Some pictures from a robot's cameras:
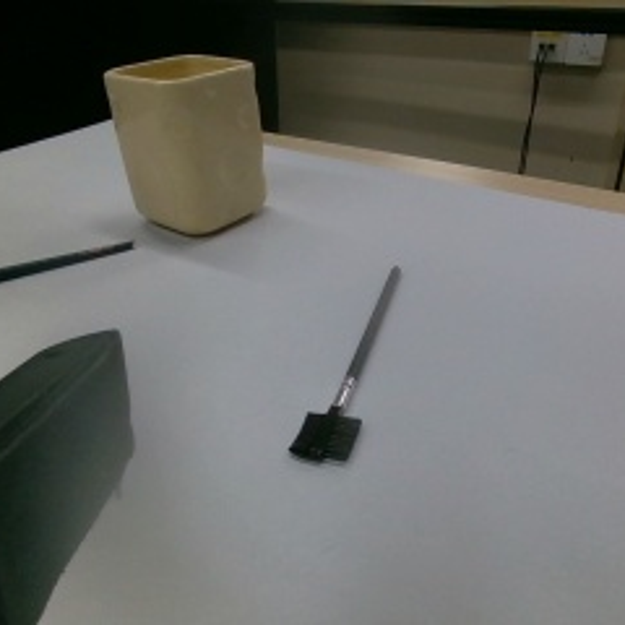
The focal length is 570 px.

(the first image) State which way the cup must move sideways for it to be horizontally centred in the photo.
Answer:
right
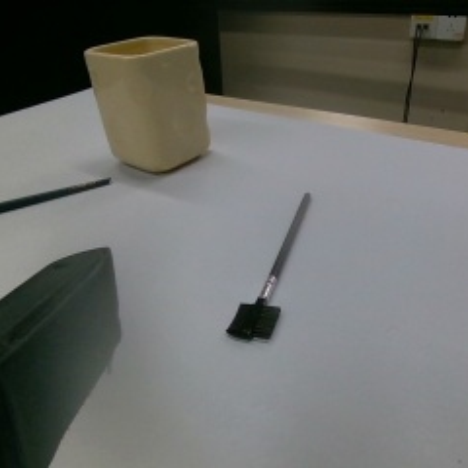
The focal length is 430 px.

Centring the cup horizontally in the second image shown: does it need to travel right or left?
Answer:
right
